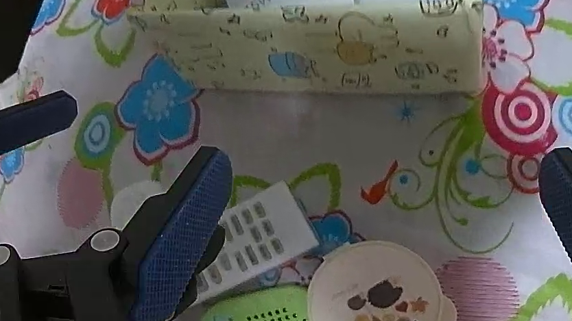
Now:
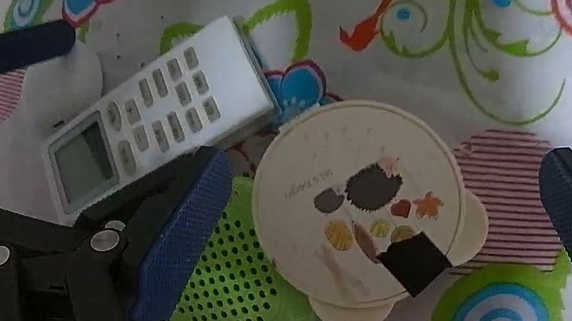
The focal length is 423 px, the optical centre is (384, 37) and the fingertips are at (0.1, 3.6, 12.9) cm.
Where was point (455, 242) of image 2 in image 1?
out of view
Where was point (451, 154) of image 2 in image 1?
[434, 273]
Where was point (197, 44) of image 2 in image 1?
[264, 201]
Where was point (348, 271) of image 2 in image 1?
out of view
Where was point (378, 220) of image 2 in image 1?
[388, 313]
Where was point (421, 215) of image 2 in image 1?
[414, 311]
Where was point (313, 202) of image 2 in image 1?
[346, 303]
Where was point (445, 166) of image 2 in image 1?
[430, 280]
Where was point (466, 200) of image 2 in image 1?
[443, 301]
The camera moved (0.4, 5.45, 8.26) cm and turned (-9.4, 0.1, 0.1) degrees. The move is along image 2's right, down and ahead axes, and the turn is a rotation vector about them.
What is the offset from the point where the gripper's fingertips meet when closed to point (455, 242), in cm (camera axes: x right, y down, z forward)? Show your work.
In image 1: out of view, so can't triangulate
Estimated depth ~ 13.0 cm
Right of the camera ~ 2.4 cm
Down from the camera ~ 7.0 cm
From the fingertips = (right, down, depth) - fingertips = (2.4, 7.0, 13.0) - (0.1, 3.6, 12.9) = (2.3, 3.4, 0.1) cm
Between the fingers? no
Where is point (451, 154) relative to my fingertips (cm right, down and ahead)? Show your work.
In image 1: (434, 273)
Lens distortion: too large to triangulate
Estimated depth ~ 14.3 cm
Right of the camera ~ 2.4 cm
Down from the camera ~ 4.1 cm
From the fingertips = (right, down, depth) - fingertips = (2.4, 4.1, 14.3) - (0.1, 3.6, 12.9) = (2.3, 0.5, 1.4) cm
Between the fingers? maybe
